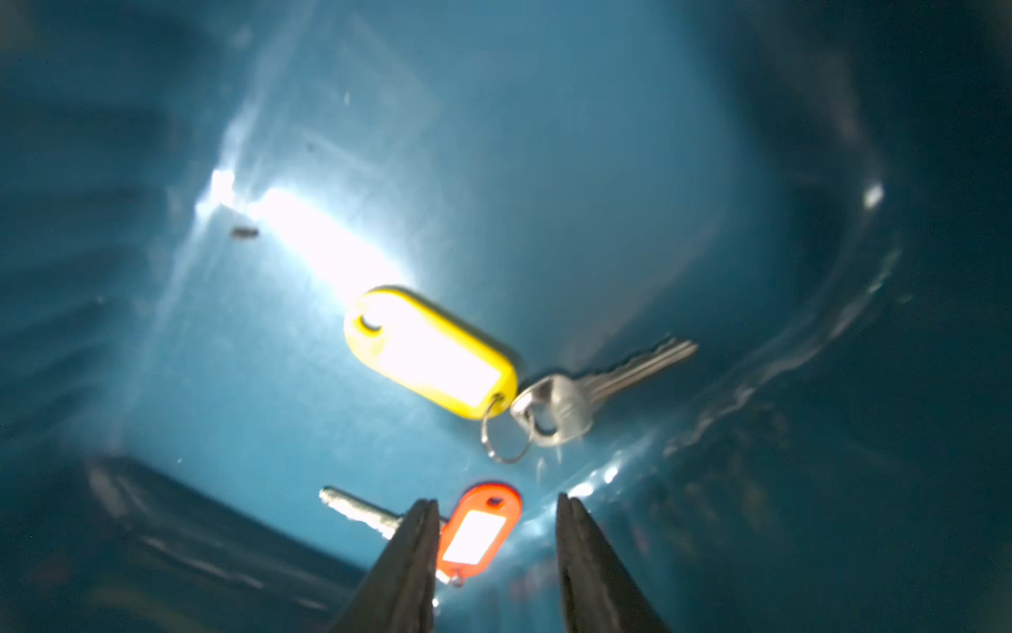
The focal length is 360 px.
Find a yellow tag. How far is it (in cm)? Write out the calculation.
Pixel: (398, 335)
Edge pixels: (351, 307), (510, 403)
Apparent size = √((510 − 351)² + (403 − 307)²) = 186 px
Real size ≈ 4.9 cm
Distance = focal length × real size ÷ apparent size = 360 × 4.9 ÷ 186 = 9.5 cm
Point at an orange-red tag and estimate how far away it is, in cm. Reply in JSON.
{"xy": [486, 515], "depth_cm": 12.3}
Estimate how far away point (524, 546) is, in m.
0.131
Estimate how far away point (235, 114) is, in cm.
7.1
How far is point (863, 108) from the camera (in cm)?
7.0
